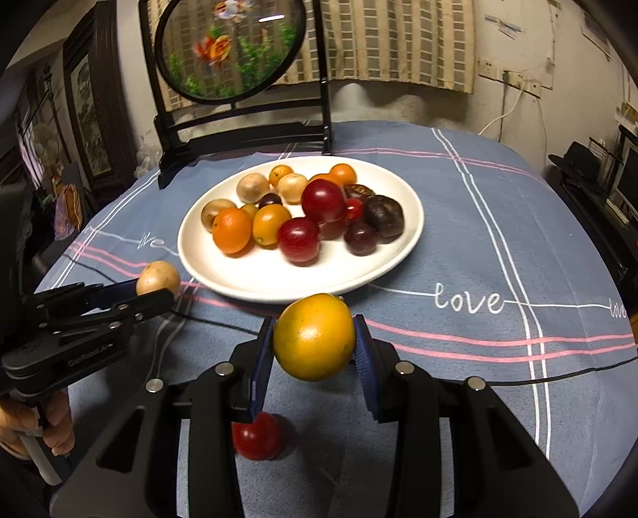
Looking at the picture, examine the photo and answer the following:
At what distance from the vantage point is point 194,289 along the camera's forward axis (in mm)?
216

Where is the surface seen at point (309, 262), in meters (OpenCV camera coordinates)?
(-0.006, 0.002, 0.222)

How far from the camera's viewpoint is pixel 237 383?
0.071m

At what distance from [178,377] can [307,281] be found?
136 millimetres

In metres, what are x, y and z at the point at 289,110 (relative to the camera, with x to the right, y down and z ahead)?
(-0.116, -0.663, 0.941)

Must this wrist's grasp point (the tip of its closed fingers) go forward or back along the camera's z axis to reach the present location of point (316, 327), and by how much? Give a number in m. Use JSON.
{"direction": "back", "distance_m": 0.030}

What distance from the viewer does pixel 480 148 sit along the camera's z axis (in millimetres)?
378

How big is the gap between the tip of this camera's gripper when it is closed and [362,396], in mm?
60

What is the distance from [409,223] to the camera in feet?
0.727

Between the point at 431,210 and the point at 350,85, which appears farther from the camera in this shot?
the point at 350,85

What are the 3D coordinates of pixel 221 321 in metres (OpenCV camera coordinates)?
(-0.079, 0.051, 0.190)

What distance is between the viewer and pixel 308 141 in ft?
1.343

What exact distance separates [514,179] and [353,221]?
31.8cm

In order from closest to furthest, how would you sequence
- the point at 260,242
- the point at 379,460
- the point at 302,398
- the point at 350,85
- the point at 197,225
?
the point at 379,460 < the point at 302,398 < the point at 260,242 < the point at 197,225 < the point at 350,85

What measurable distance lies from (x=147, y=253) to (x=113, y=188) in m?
1.522

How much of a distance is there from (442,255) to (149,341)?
285mm

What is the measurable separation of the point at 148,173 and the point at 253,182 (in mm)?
390

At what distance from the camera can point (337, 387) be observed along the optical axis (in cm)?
14.6

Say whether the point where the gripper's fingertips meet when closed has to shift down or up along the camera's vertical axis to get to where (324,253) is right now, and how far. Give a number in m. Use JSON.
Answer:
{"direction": "up", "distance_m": 0.043}

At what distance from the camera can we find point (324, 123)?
1.218 ft

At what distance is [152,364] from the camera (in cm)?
16.3

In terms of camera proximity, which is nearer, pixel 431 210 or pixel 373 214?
pixel 373 214

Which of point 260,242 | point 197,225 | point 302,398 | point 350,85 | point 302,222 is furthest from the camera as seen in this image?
point 350,85

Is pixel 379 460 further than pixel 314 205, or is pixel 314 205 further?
pixel 314 205

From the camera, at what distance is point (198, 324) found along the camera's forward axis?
0.189 m

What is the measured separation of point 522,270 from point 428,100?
92.8 centimetres

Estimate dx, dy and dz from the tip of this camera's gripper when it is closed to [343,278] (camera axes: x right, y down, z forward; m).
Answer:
(0.022, -0.021, 0.074)
